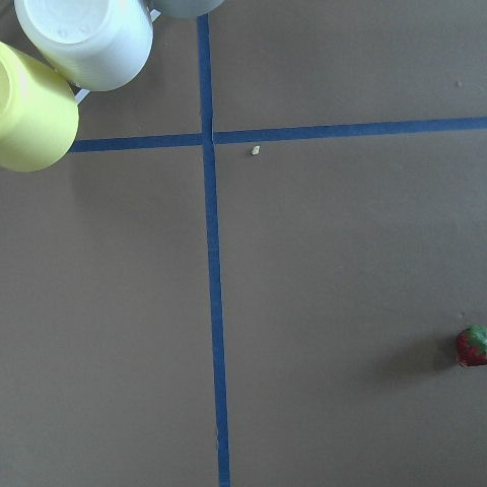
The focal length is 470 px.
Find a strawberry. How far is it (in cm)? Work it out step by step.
Position in the image: (478, 344)
Edges: (478, 326), (478, 365)
Apparent size = 365 - 326 = 39 px
Real size ≈ 3.1 cm
Depth = focal length * real size / apparent size = 470 * 3.1 / 39 = 37.4 cm
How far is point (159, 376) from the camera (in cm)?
40.9
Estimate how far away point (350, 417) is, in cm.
40.6
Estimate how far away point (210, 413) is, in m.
0.410
